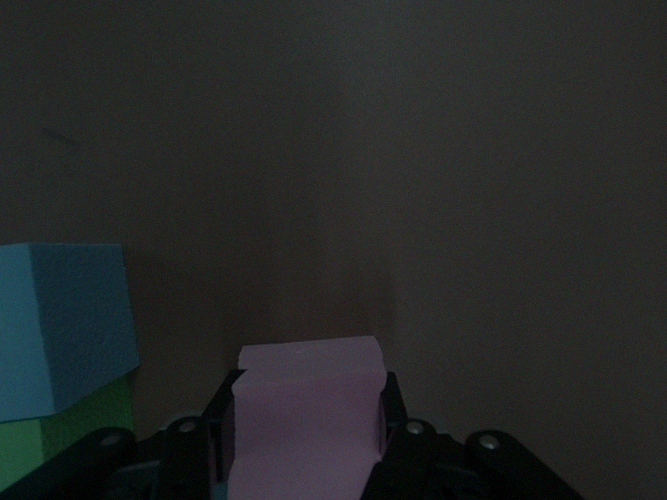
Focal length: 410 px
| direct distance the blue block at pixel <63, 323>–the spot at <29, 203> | 83 millimeters. |
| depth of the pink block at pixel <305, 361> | 154 millimeters. |
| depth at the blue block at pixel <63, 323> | 146 millimeters. |
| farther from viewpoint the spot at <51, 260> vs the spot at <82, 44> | The spot at <82, 44>. |
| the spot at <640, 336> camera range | 195 millimeters. |
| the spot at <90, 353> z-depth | 158 millimeters. |
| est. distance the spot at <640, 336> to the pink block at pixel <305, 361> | 165 millimeters. |
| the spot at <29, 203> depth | 192 millimeters. |
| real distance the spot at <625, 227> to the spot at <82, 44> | 276 millimeters. |
